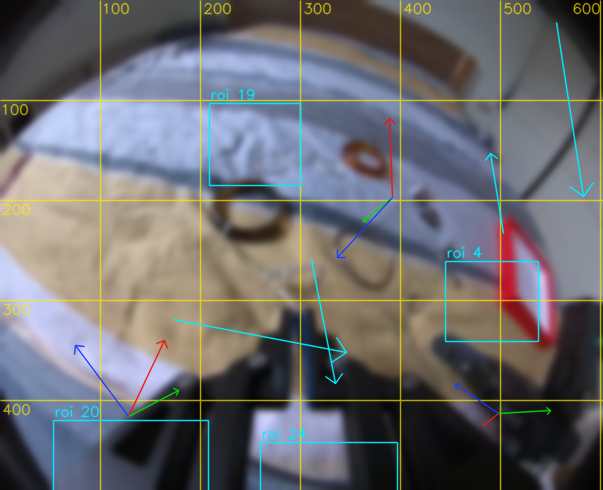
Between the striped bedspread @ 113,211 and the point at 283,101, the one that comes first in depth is the striped bedspread @ 113,211.
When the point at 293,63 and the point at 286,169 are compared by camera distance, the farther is the point at 293,63.
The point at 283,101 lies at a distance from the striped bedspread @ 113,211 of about 0.359 metres.
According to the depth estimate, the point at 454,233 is 0.295 metres from the camera.
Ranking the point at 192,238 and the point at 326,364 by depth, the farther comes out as the point at 192,238.
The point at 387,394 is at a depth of 0.062 metres.
